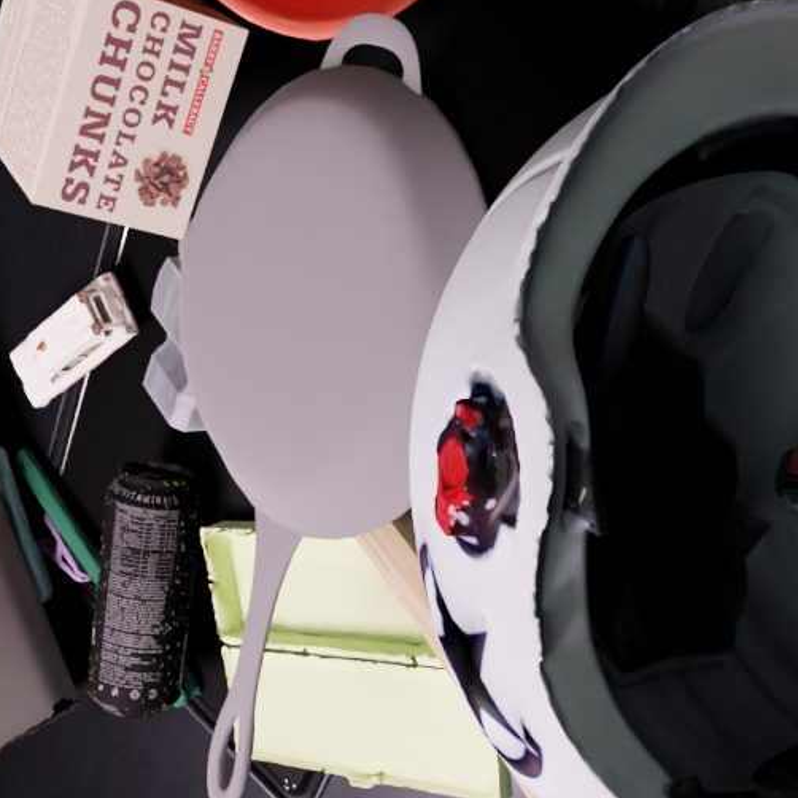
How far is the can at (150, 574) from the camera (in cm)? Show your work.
Opposite edges: (160, 463), (132, 718)
True size ≈ 14.1 cm
Size in the image = √((160 - 132)² + (718 - 463)²) = 257 px
Focal length ≈ 1460 px
Depth = focal length × true size / size in the image = 1460 × 14.1 / 257 = 80.1 cm
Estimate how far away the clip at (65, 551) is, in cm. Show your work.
Opposite edges: (45, 511), (93, 582)
True size ≈ 5.3 cm
Size in the image = √((93 - 45)² + (582 - 511)²) = 86 px
Depth = focal length × true size / size in the image = 1460 × 5.3 / 86 = 90.0 cm
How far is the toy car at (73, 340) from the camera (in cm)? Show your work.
Opposite edges: (20, 382), (124, 296)
True size ≈ 7.6 cm
Size in the image = √((124 - 20)² + (382 - 296)²) = 135 px
Depth = focal length × true size / size in the image = 1460 × 7.6 / 135 = 82.2 cm
